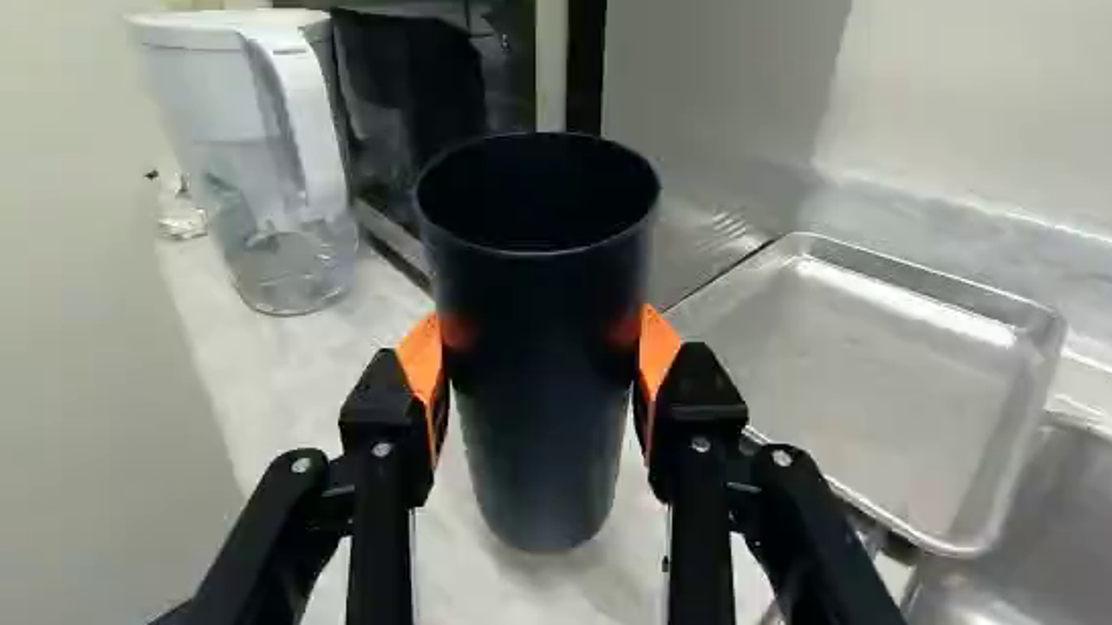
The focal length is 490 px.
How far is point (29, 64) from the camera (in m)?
0.57
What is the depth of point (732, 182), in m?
0.41
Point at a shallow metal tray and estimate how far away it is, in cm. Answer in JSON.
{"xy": [905, 373], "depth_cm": 37.9}
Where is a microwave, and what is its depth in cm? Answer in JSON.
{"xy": [664, 23], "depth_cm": 27.8}
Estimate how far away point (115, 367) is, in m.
0.76
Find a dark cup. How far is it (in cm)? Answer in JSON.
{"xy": [538, 220], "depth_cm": 18.4}
